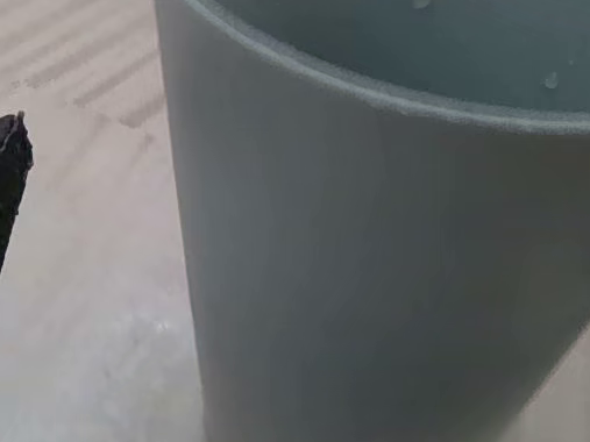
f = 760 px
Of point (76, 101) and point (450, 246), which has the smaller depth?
point (450, 246)
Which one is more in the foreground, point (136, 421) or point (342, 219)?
point (342, 219)
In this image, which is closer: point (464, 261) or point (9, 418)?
point (464, 261)
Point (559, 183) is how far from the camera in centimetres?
7.9
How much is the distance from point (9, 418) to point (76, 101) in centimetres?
12.4
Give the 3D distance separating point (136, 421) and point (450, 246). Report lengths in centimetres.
11.5
